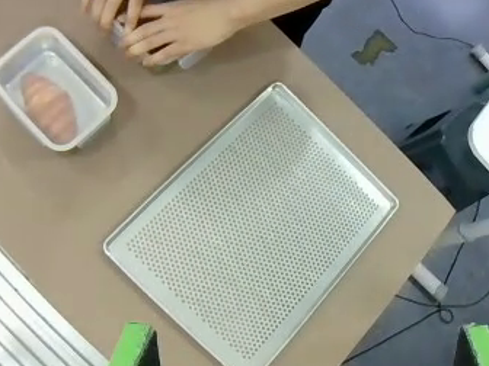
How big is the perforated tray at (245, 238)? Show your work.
Actual size ≈ 40.2 cm
Opposite edges: (173, 317), (344, 146)
Size in the image = sqrt((344 - 173)^2 + (317 - 146)^2) = 242 px
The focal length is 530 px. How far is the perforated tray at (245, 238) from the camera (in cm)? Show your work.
Depth = focal length * actual size / size in the image = 530 * 40.2 / 242 = 88.0 cm
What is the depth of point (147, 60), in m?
0.77
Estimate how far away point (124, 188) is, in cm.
77.7
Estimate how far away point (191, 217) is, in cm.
79.9
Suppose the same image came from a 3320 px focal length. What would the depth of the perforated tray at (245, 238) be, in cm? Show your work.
Depth = focal length * actual size / size in the image = 3320 * 40.2 / 242 = 551.5 cm
